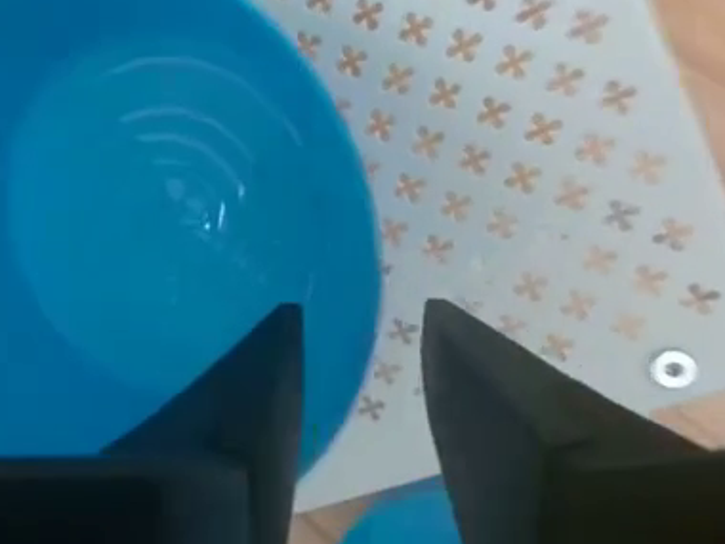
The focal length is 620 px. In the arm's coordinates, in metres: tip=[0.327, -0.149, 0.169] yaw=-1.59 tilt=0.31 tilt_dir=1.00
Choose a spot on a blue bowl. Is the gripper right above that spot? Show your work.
Blue bowl: at (86, 189)
Going straight down, the gripper lands at: (397, 265)
Offset right in the image: about -0.074 m
Offset up in the image: about 0.018 m
Image right, in the arm's axes = (cos(yaw), sin(yaw)) = (cos(-1.59), sin(-1.59)) = (-0.019, -1.000)
Image up, in the arm's axes = (-sin(yaw), cos(yaw)) = (1.000, -0.019)
Move = offset right * image right + offset up * image up = -0.074 * (-0.019, -1.000) + 0.018 * (1.000, -0.019) = (0.019, 0.074) m
Target = tip + move = (0.327, -0.149) + (0.019, 0.074) = (0.346, -0.075) m
Distance to move = sqrt(0.019^2 + 0.074^2) = 0.076 m
Lined up (within 0.02 m)? 0.076 >= 0.02, so no
